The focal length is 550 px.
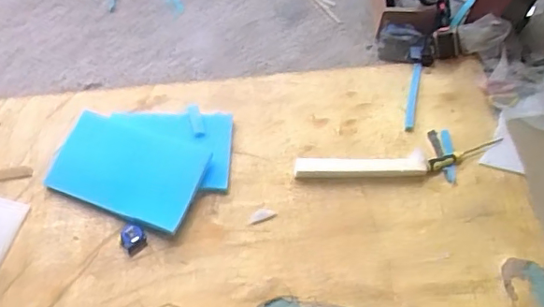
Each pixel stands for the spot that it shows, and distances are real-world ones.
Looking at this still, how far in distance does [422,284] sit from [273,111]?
600 mm

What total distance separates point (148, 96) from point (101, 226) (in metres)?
0.402

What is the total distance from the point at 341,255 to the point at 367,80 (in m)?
0.520

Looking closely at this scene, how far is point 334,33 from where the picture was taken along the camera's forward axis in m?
1.660

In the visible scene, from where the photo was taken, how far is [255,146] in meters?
1.490

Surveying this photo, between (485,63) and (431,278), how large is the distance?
651 millimetres

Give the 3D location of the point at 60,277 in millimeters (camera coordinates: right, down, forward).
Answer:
(-505, 295, 1299)

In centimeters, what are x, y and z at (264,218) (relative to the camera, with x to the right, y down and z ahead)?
(-2.0, 16.3, 137.1)

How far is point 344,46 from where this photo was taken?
162.9cm

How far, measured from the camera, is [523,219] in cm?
137.3

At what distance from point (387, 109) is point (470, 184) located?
0.297 meters

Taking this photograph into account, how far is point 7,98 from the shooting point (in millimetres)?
1564

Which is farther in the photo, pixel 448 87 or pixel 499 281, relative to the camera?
pixel 448 87

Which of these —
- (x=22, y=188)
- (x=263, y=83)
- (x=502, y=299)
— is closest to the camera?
(x=502, y=299)

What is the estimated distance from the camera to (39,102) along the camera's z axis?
156.1 cm

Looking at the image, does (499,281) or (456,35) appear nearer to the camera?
(499,281)

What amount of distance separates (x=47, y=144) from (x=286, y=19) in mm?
807

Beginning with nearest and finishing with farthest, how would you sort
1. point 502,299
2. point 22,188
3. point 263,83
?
point 502,299 < point 22,188 < point 263,83

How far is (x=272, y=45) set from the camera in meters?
1.638

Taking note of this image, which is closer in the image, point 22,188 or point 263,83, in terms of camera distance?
point 22,188

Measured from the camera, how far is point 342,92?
1.546m

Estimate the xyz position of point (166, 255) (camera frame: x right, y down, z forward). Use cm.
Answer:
(-25.6, 24.7, 132.8)

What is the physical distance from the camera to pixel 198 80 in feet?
5.200
